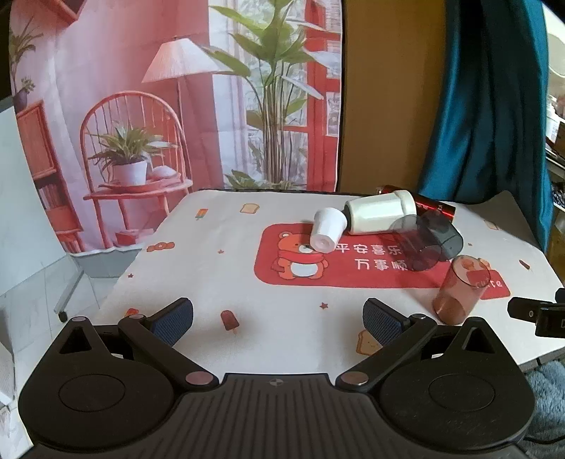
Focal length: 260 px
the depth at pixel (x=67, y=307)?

93.8 centimeters

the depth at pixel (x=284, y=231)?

52.4 centimeters

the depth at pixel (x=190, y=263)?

44.9 centimeters

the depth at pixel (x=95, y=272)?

102.6 centimeters

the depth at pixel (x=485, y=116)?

42.0 centimeters

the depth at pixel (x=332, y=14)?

53.4 centimeters

